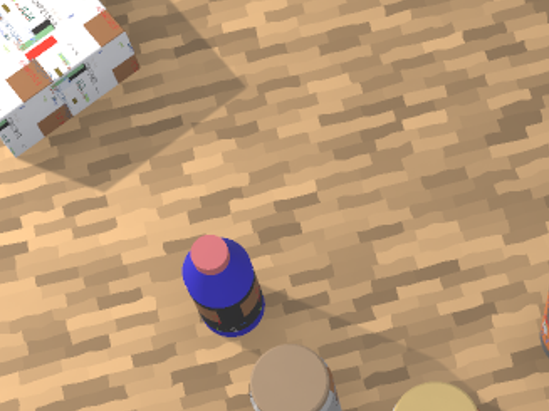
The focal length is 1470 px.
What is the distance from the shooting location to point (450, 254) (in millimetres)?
1302

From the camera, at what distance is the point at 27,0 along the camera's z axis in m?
1.359

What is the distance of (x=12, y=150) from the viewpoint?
53.88 inches

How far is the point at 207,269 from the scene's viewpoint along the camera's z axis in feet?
3.843

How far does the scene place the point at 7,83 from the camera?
1.329m
